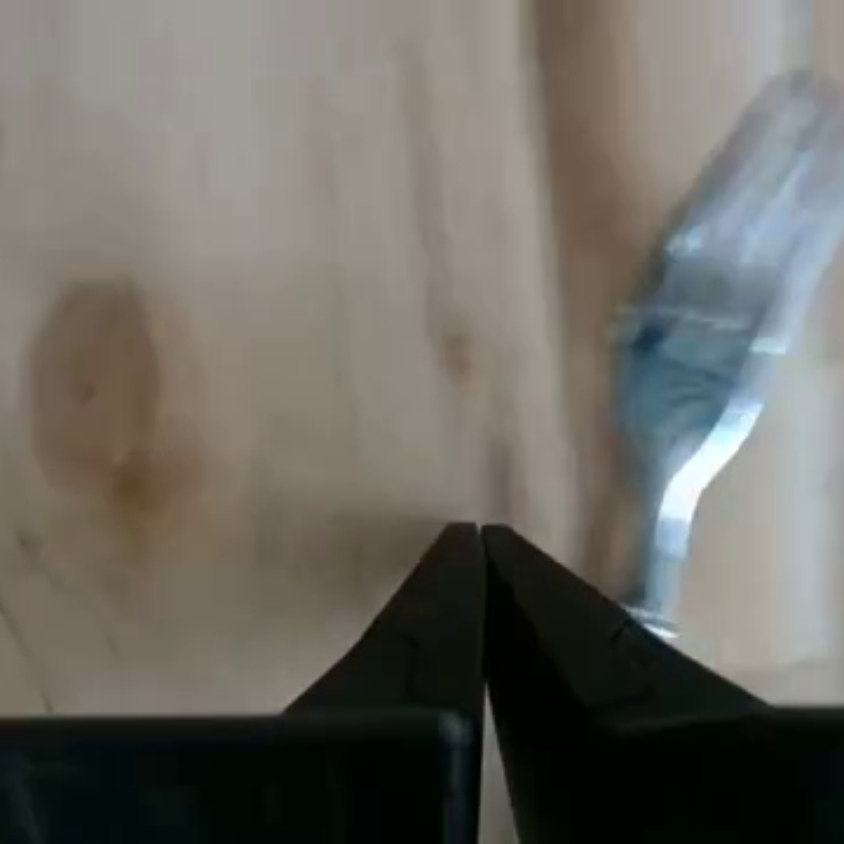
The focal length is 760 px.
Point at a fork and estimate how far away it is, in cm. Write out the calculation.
Position in the image: (720, 280)
Edges: (633, 500), (827, 85)
Size in the image = sqrt((827 - 633)^2 + (500 - 85)^2) = 458 px
Physical size: about 7.2 cm
Depth = focal length * physical size / size in the image = 760 * 7.2 / 458 = 11.9 cm
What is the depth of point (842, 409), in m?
0.124
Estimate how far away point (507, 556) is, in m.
0.092
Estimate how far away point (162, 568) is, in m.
0.106
